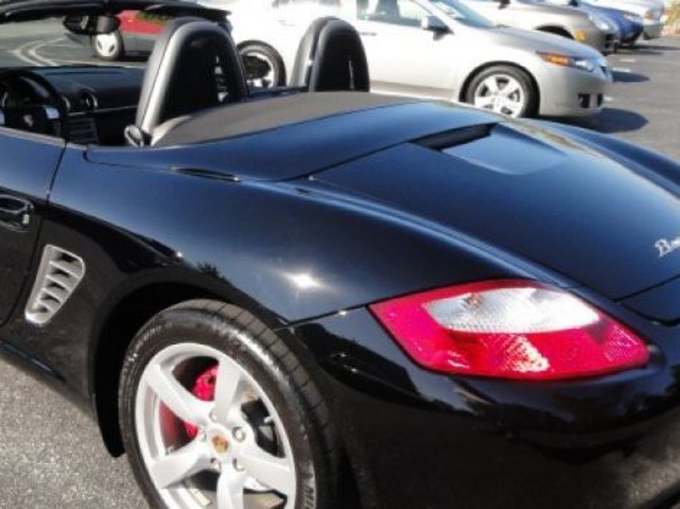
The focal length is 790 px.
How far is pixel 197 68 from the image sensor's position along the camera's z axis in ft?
8.12

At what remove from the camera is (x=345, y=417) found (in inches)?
64.9

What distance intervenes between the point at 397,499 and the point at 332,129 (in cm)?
112

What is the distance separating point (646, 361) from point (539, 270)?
0.91ft

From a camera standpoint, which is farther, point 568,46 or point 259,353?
point 568,46

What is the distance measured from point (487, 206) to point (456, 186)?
4.8 inches

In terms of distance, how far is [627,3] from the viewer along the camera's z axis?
21.3 meters

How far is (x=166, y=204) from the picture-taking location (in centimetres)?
195

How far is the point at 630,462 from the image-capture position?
1639mm

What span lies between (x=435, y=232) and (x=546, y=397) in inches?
17.1

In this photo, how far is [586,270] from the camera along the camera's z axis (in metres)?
1.81

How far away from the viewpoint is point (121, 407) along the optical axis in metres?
2.07

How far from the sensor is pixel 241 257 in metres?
1.77

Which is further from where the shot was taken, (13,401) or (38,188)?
(13,401)

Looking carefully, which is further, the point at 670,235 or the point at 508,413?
the point at 670,235

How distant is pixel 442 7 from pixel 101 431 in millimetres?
7315

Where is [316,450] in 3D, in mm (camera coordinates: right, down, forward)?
(-51, 421, 1683)

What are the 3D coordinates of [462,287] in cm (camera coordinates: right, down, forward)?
(25, 7, 165)

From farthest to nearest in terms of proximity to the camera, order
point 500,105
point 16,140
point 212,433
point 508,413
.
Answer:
point 500,105 > point 16,140 > point 212,433 > point 508,413

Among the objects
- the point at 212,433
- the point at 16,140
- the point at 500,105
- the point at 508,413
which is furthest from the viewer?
the point at 500,105

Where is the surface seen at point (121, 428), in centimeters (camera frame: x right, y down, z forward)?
(-59, 48, 209)

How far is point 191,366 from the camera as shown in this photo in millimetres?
1986

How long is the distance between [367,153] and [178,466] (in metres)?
0.98
